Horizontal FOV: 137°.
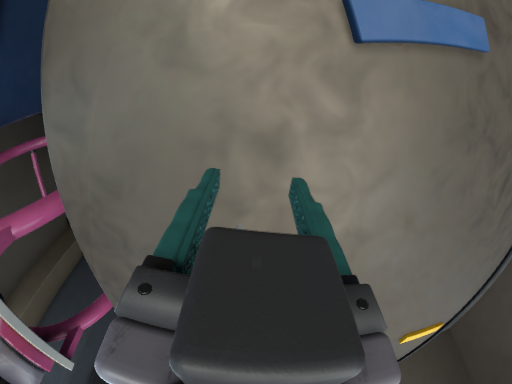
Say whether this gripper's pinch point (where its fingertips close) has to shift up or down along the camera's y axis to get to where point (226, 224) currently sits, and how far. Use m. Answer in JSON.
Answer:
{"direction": "down", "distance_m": 0.042}

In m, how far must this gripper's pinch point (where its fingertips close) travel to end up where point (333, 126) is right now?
0.085

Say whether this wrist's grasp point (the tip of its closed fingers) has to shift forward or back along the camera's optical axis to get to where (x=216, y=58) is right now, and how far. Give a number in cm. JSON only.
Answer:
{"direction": "back", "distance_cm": 2.2}

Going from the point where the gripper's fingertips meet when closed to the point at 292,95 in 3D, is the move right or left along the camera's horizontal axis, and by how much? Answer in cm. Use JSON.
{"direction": "right", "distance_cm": 3.1}

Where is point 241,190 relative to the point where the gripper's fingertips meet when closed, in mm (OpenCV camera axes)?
(-13, 6, 36)

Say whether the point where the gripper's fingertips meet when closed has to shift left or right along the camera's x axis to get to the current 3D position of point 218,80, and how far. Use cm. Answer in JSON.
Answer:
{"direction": "left", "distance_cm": 3.0}

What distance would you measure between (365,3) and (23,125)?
1628mm

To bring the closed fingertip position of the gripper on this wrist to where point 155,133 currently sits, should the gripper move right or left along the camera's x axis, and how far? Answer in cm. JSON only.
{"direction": "left", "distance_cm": 9.2}

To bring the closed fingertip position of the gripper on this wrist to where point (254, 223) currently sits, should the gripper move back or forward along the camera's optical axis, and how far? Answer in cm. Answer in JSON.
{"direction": "forward", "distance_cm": 5.4}

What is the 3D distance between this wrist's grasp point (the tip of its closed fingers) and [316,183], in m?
0.067

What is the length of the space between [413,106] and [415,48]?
0.196 feet

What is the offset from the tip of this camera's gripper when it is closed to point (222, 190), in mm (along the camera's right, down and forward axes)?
(-32, 6, 36)

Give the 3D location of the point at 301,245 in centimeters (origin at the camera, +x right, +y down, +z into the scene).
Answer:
(1.0, 1.2, 4.7)

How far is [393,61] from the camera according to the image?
0.140 metres

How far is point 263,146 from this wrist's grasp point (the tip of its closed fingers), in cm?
3.6

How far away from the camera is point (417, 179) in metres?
0.196

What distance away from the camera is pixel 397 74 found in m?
0.145

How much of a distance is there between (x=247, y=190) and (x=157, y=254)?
133 millimetres

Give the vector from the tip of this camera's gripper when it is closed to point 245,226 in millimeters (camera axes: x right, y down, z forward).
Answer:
(-11, 44, 56)

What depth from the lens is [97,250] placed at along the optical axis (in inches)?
10.05
